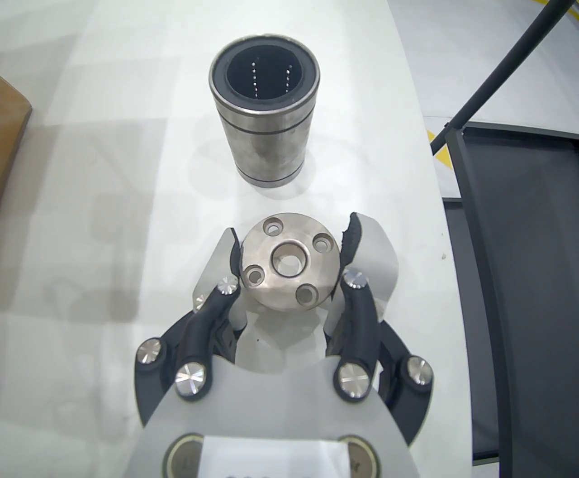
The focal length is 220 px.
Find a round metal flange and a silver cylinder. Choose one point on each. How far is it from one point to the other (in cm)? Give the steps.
Round metal flange: at (290, 256), depth ≈ 11.3 cm
Silver cylinder: at (264, 80), depth ≈ 11.4 cm
Difference across the image ≈ 9.6 cm
Depth difference = 11.4 - 11.3 = 0.1 cm
Distance = √(difference across the image² + depth difference²) = √(9.6² + 0.1²) = 9.6 cm
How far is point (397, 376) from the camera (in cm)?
6.9
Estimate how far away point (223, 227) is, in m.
0.150
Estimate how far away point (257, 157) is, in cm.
12.1
